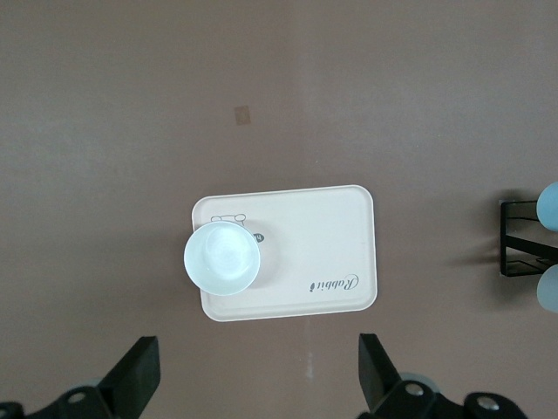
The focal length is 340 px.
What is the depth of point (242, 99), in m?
0.554
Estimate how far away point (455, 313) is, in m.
0.600
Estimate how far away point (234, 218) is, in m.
0.577
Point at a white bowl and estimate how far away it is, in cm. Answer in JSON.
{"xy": [221, 252], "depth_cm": 56.8}
